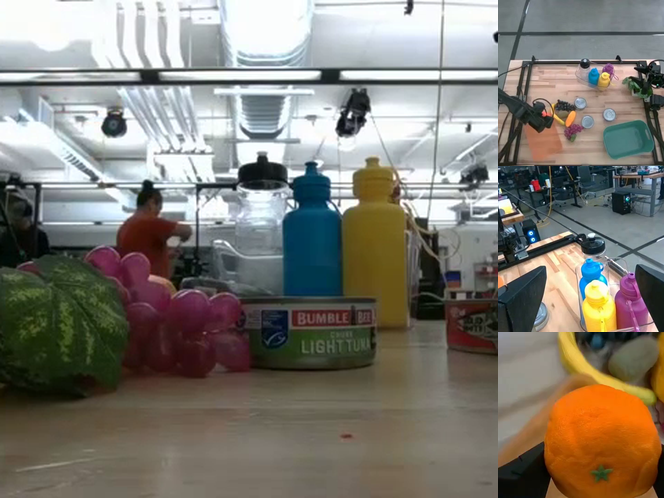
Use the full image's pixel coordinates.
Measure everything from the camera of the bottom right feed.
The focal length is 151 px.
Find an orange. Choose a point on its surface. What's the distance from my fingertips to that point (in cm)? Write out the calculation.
Where the fingertips would meet: pixel (599, 443), depth ≈ 11.0 cm
Orange: pixel (603, 441), depth ≈ 7.2 cm
Ahead = object depth - fingertip depth = 7.2 - 11.0 = -3.8 cm
Right of the fingertips ≈ -0.2 cm
Down from the fingertips ≈ -0.7 cm
Distance = √(ahead² + right² + down²) = √((-3.8)² + (-0.2)² + (-0.7)²) = 3.9 cm
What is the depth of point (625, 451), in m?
0.072
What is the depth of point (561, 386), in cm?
22.0
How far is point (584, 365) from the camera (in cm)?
18.8
